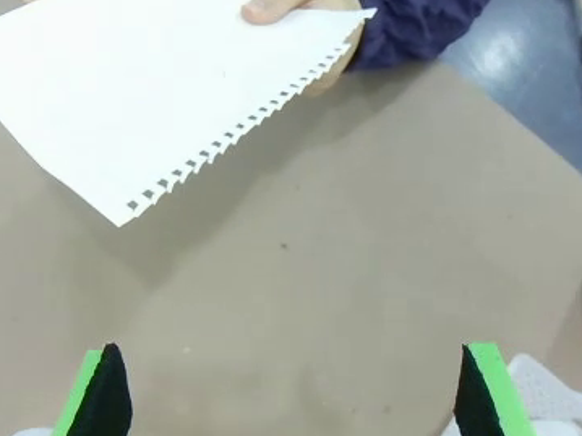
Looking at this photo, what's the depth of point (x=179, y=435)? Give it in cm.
41.3cm

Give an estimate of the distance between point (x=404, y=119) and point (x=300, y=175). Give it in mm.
115mm

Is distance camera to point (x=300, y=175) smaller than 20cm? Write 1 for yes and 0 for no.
0

